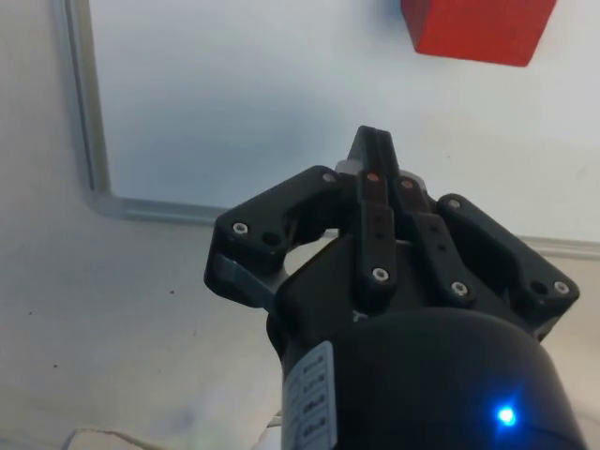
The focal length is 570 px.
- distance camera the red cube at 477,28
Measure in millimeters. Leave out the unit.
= 231
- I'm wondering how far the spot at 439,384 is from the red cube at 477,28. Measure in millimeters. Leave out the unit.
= 173
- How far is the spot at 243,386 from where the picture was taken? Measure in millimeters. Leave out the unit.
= 524
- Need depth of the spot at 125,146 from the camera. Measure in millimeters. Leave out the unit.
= 334
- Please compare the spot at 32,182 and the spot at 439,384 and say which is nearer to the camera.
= spot at 439,384
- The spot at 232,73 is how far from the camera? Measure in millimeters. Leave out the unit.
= 303
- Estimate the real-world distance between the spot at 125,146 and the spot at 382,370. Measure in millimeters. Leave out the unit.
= 265
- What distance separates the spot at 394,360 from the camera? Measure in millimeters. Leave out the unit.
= 111
